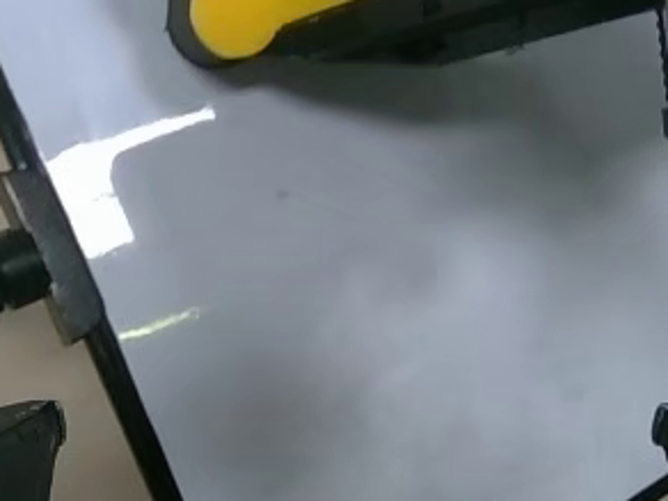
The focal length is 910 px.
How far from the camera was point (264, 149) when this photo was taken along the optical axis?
0.18 metres

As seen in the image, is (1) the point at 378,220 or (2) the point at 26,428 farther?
(1) the point at 378,220

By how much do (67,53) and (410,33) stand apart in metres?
0.06

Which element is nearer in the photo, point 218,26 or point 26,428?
point 26,428

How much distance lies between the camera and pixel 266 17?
165 millimetres

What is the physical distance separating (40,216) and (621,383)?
0.14 metres

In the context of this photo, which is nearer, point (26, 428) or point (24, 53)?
point (26, 428)

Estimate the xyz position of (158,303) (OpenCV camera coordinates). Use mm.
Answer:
(-32, 10, 163)

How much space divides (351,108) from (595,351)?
0.261 ft

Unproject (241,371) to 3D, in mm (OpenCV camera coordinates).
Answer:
(-18, 23, 169)

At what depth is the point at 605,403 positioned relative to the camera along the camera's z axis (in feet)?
0.68

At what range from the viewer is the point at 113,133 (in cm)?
16.2

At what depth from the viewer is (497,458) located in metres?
0.19

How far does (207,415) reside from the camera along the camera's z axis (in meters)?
0.17

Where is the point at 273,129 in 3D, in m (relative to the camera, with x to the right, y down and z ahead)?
(-0.012, -0.023, 0.179)

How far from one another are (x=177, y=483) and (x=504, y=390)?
7.6 cm

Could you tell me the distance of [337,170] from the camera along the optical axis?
184 mm

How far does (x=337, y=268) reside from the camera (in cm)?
18.1

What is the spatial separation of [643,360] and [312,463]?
0.09 meters

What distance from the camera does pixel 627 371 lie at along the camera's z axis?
0.21 metres

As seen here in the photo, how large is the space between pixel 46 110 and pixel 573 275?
0.389ft
